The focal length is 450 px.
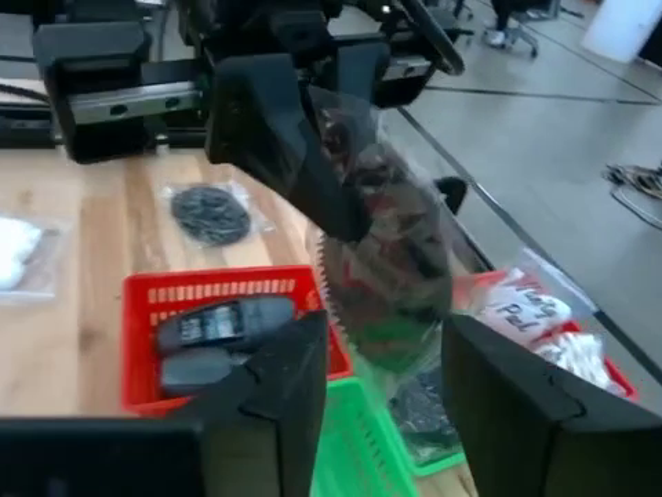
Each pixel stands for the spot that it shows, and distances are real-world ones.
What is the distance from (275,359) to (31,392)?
32.4 centimetres

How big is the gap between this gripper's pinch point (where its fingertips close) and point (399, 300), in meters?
0.063

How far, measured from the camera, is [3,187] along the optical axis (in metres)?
0.465

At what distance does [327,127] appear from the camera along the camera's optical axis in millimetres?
181

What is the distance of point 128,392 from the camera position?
276 mm

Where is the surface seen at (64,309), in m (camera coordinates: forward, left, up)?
(0.372, 0.220, -0.051)

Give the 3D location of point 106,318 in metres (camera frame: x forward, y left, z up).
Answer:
(0.375, 0.186, -0.058)

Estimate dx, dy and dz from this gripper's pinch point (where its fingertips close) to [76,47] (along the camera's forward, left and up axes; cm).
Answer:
(3.6, 9.5, 8.3)

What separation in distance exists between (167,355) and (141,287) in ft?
0.183

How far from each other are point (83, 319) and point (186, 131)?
30.4 cm

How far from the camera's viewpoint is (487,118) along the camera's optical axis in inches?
132.50

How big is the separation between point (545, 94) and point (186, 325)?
4551 mm

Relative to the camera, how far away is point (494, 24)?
198.22 inches

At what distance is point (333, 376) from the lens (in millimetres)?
312

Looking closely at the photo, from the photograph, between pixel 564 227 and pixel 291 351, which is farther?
pixel 564 227

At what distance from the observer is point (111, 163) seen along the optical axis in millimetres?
530

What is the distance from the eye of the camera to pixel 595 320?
6.243 ft

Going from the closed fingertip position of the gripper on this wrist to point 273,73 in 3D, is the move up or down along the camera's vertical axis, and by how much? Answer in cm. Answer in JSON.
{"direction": "up", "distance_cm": 8.4}

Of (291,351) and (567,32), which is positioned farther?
(567,32)

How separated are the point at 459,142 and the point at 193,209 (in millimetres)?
2714

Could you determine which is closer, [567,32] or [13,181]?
[13,181]

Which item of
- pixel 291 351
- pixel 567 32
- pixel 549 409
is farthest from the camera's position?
pixel 567 32

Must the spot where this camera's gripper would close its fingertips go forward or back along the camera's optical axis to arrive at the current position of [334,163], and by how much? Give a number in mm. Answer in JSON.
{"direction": "forward", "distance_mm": 68}

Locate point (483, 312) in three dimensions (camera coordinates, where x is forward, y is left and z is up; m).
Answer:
(0.409, -0.141, -0.059)

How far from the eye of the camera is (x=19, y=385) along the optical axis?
0.319 metres

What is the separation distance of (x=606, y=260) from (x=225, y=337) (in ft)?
7.964

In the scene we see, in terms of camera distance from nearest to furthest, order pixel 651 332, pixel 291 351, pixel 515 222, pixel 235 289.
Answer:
pixel 291 351 → pixel 235 289 → pixel 651 332 → pixel 515 222
